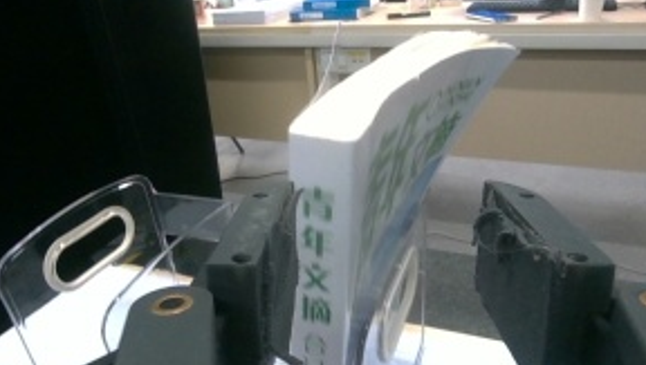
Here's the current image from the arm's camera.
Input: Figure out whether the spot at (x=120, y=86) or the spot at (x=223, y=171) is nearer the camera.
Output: the spot at (x=120, y=86)
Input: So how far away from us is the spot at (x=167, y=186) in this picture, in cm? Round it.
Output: The spot at (x=167, y=186) sits about 155 centimeters away.
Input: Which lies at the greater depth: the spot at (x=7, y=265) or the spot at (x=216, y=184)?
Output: The spot at (x=216, y=184) lies farther out.
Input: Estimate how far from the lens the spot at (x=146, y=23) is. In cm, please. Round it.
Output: It's 132 centimeters away.
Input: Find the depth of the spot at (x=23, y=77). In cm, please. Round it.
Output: Approximately 126 centimeters.
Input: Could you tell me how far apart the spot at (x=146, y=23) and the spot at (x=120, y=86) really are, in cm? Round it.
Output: Close to 20 centimeters.
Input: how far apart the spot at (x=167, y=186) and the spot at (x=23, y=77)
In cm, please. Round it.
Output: approx 48 centimeters
